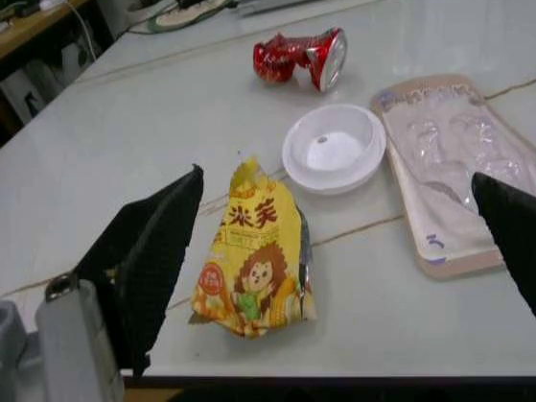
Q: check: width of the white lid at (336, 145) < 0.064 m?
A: No
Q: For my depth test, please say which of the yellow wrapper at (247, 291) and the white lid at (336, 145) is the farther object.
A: The white lid is further.
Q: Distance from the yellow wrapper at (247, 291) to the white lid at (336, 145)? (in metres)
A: Roughly 0.148 m.
